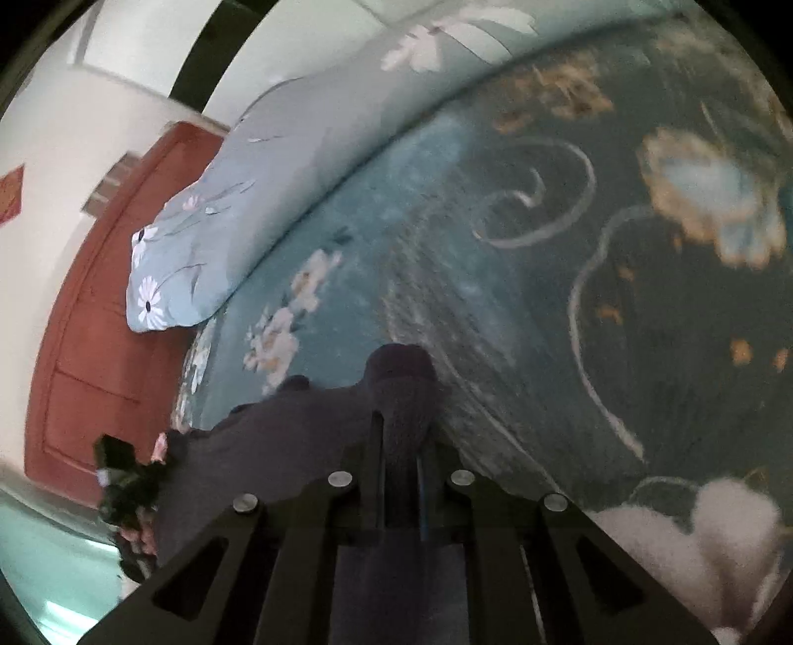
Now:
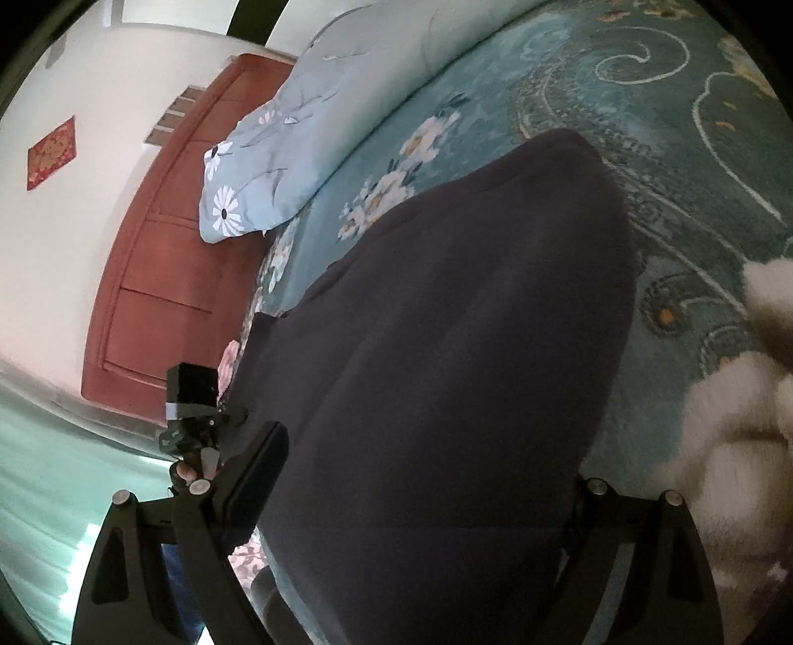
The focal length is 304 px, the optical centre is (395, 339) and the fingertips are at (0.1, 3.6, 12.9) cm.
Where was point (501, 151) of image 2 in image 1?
[363, 328]
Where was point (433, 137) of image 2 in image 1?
[317, 280]
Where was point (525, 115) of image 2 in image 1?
[391, 280]
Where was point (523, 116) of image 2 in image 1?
[389, 282]
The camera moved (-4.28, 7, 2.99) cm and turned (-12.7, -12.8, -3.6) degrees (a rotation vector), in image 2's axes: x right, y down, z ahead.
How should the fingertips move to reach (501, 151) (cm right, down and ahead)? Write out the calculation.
Same point in image 1: (363, 328)
Lens distortion: too large to triangulate
Depth by eye ≈ 15.9 cm
Right of the camera ≈ 6.8 cm
Down from the camera ≈ -12.1 cm
Offset = (right, down, depth) − fingertips = (6.8, -12.1, 15.9) − (0.1, 3.6, 12.9) = (6.7, -15.7, 3.0) cm
Between the fingers? no
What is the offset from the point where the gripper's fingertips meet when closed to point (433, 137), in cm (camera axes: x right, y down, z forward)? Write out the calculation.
Same point in image 1: (317, 280)
Lens distortion: too large to triangulate
Depth by eye ≈ 23.5 cm
Right of the camera ≈ 3.5 cm
Down from the camera ≈ -18.7 cm
Offset = (right, down, depth) − fingertips = (3.5, -18.7, 23.5) − (0.1, 3.6, 12.9) = (3.4, -22.3, 10.6) cm
Between the fingers? no
